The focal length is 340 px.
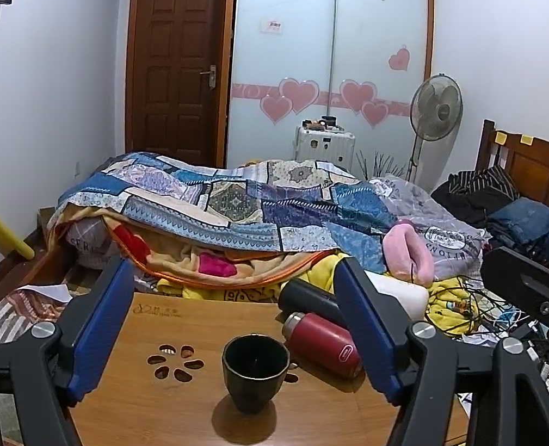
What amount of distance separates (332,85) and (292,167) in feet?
3.743

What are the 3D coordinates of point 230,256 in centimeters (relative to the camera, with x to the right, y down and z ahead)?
(-10.8, 8.5, 82.3)

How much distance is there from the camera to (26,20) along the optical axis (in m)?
1.082

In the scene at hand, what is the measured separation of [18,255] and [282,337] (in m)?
1.521

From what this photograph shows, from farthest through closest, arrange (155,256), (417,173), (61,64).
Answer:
(417,173) > (61,64) > (155,256)

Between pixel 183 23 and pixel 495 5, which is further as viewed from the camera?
pixel 183 23

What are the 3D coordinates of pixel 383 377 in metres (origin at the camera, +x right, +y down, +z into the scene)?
(0.029, 0.041, 0.077)

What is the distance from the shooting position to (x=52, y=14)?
4.261 ft

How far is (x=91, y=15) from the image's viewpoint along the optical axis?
1.800m

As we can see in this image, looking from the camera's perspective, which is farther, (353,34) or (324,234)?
(353,34)

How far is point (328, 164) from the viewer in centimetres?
139.6

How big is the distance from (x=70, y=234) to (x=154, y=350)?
0.528 metres

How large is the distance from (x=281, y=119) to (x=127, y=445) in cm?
223.4

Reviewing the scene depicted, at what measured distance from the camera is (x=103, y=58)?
7.148 ft

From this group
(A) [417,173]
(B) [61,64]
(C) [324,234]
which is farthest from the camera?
(A) [417,173]

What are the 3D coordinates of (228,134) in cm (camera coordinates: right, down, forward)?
(-32.1, -62.6, 230.2)

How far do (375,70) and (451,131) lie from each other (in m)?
0.706

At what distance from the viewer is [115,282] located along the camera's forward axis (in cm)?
9.9

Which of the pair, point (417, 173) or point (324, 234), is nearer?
point (324, 234)

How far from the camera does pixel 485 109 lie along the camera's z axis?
1637 millimetres

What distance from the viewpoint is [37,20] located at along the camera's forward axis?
3.850 feet

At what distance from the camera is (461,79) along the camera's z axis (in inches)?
72.27

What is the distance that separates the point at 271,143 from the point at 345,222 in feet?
4.745
